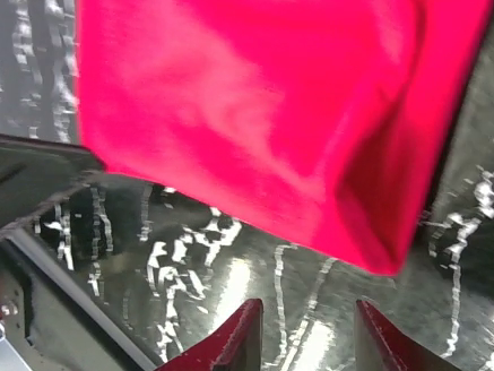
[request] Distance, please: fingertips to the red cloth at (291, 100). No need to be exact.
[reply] 72 mm
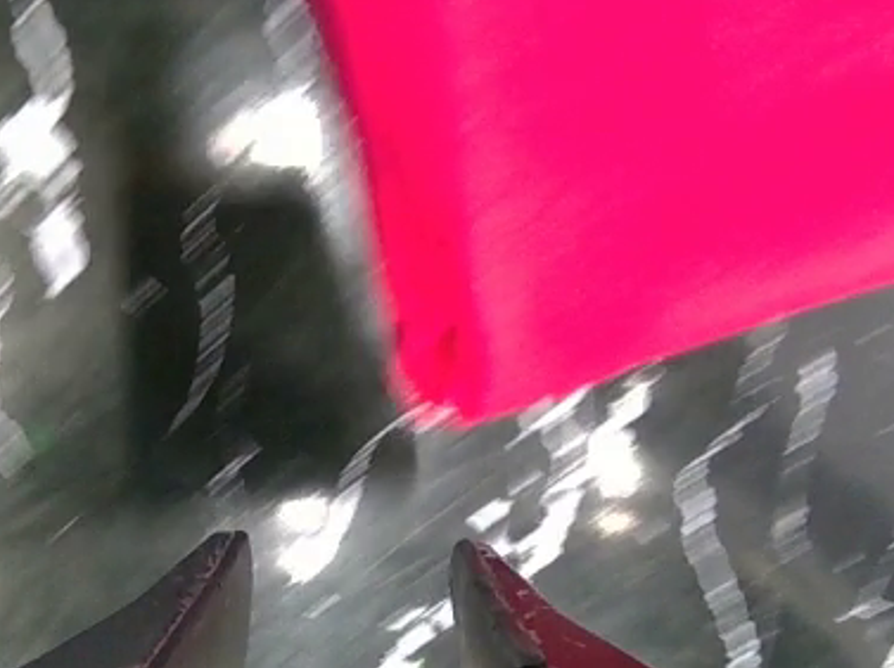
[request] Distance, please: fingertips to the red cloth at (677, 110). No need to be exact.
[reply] 89 mm
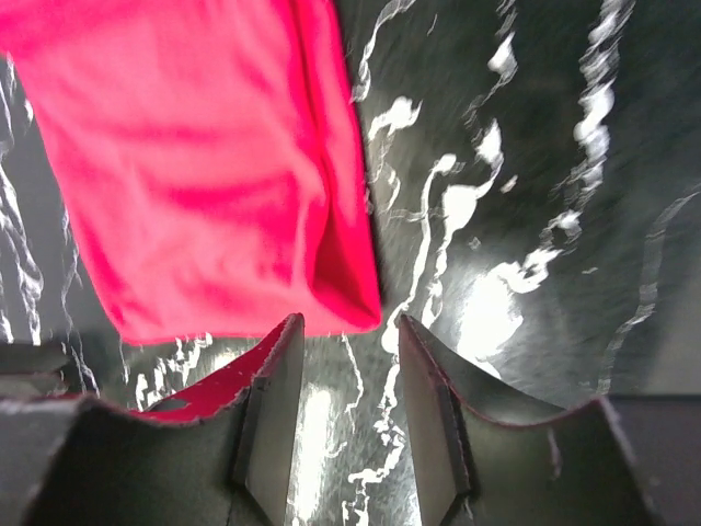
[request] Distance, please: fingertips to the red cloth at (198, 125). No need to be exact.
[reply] 132 mm
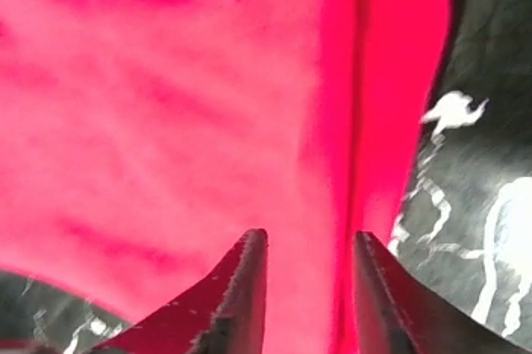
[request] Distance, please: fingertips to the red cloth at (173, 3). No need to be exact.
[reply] 76 mm
